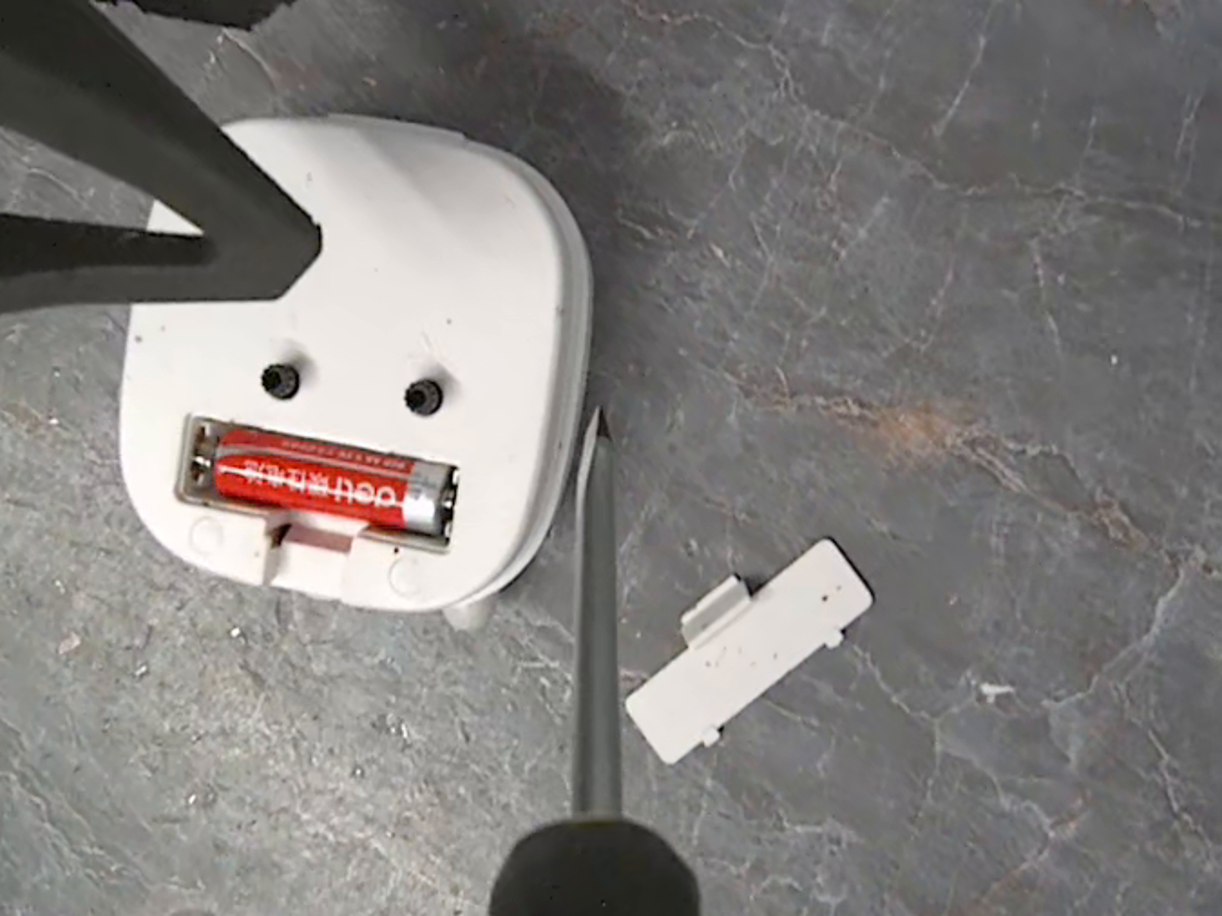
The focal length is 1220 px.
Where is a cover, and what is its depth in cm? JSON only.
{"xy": [750, 650], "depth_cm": 26.8}
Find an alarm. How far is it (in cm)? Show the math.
Pixel: (451, 254)
Endpoints: (131, 316), (582, 404)
Apparent span = sqrt((582 - 131)**2 + (404 - 316)**2) = 460 px
True span ~ 9.3 cm
Depth = focal length * true span / apparent span = 1220 * 9.3 / 460 = 24.7 cm
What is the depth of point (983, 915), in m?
0.262
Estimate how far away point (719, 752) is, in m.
0.269
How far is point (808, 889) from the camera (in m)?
0.267
